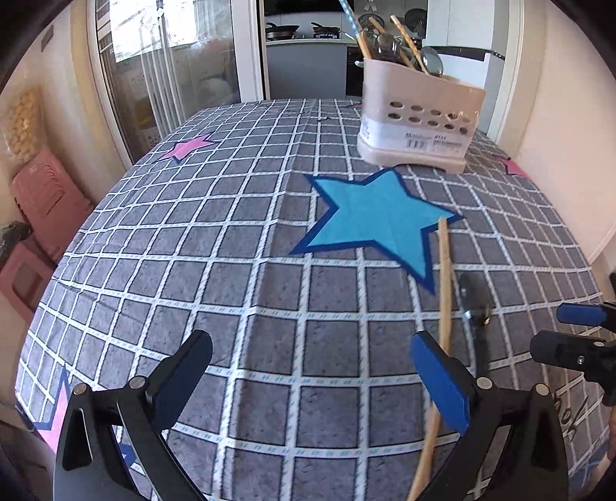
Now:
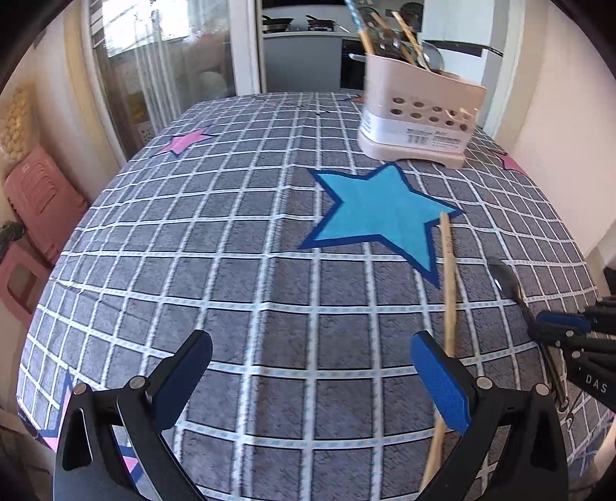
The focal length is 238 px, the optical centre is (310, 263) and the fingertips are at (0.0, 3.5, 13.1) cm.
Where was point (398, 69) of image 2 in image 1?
[394, 72]
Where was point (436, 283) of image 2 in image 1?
[431, 289]
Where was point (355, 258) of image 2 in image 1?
[347, 264]
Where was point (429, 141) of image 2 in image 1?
[429, 146]
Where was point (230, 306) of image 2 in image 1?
[220, 309]
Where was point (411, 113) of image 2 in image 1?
[409, 117]
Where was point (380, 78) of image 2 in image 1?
[377, 81]
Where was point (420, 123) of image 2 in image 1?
[418, 127]
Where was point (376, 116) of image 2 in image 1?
[374, 121]
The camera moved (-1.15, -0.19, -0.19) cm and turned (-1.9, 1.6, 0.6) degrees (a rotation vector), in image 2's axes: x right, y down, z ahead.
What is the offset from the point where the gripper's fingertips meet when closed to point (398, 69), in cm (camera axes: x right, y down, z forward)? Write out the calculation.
In image 1: (394, 72)
Lens distortion: too large to triangulate
Depth ≈ 17.1 cm
Right of the camera ≈ 9.0 cm
Down from the camera ≈ -19.9 cm
From the fingertips = (right, down, depth) - fingertips = (9.0, -19.9, 17.1) - (0.0, 3.5, 13.1) = (9.0, -23.4, 4.0) cm
Between the fingers? no
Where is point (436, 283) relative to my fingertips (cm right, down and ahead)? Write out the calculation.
In image 1: (431, 289)
Lens distortion: too large to triangulate
Depth ≈ 16.4 cm
Right of the camera ≈ 9.6 cm
Down from the camera ≈ 1.5 cm
From the fingertips = (right, down, depth) - fingertips = (9.6, 1.5, 16.4) - (0.0, 3.5, 13.1) = (9.6, -2.0, 3.3) cm
Between the fingers? no
